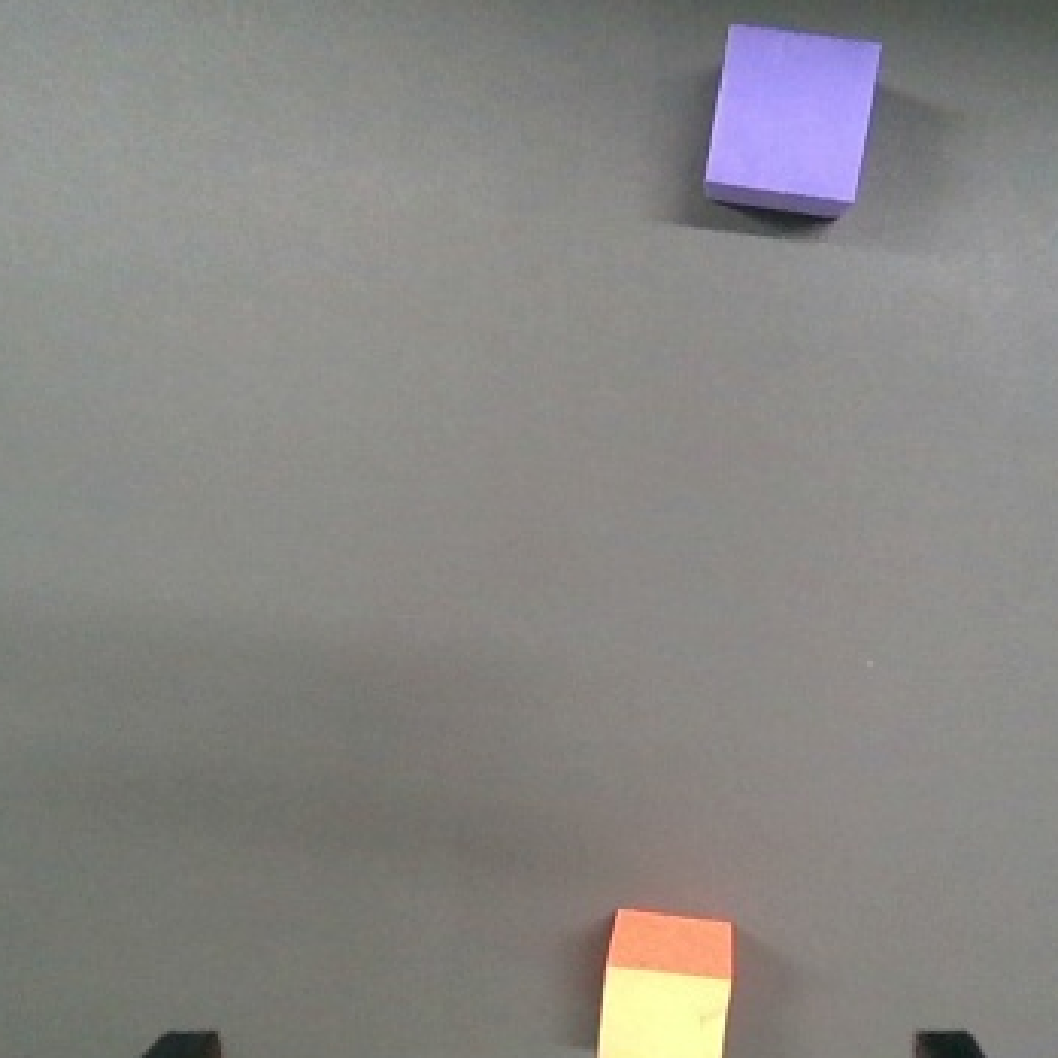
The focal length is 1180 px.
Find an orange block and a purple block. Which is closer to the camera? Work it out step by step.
Orange block: pixel (668, 998), depth ~ 56.7 cm
Purple block: pixel (792, 119), depth ~ 47.1 cm
Depths: 47.1 < 56.7
Answer: purple block
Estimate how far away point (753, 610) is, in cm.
57.8
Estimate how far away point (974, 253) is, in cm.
53.1
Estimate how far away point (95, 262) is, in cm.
56.2
